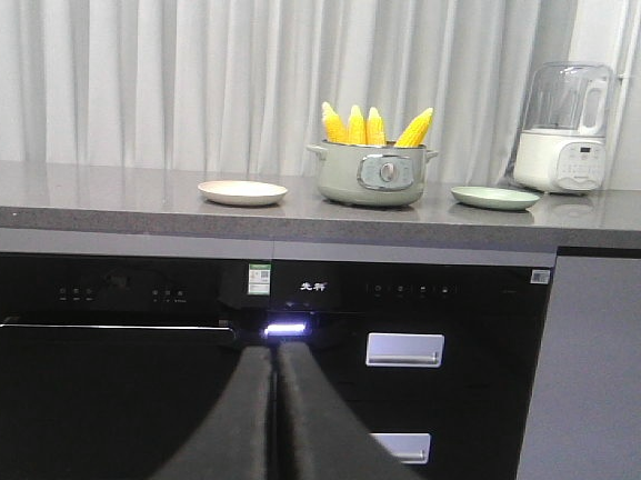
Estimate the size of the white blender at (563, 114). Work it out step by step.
Real size: about 35.2 cm
Endpoints: (557, 191), (568, 63)
Size in pixels = sqrt((568 - 557)^2 + (191 - 63)^2) = 128 px
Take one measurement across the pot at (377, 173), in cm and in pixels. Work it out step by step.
Real size: about 23.6 cm
Endpoints: (318, 172), (424, 175)
Size in pixels = sqrt((424 - 318)^2 + (175 - 172)^2) = 106 px
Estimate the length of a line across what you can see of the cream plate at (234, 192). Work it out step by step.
Real size: about 17.8 cm
Endpoints: (202, 192), (286, 192)
Size in pixels = 286 - 202 = 84 px
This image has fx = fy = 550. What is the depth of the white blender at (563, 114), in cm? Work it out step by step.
Depth = focal length * real size / size in pixels = 550 * 35.2 / 128 = 151.2 cm
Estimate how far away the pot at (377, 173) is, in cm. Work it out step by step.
Depth = focal length * real size / size in pixels = 550 * 23.6 / 106 = 122.5 cm
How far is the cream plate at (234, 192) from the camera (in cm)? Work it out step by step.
Depth = focal length * real size / size in pixels = 550 * 17.8 / 84 = 116.5 cm
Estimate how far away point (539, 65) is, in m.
1.644
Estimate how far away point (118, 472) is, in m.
1.158
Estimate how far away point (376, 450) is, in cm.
7.7
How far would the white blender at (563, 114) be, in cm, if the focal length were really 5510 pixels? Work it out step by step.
Depth = focal length * real size / size in pixels = 5510 * 35.2 / 128 = 1515.3 cm
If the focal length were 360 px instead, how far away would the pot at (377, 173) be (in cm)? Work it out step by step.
Depth = focal length * real size / size in pixels = 360 * 23.6 / 106 = 80.2 cm
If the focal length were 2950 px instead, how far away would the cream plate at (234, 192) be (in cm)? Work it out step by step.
Depth = focal length * real size / size in pixels = 2950 * 17.8 / 84 = 625.1 cm
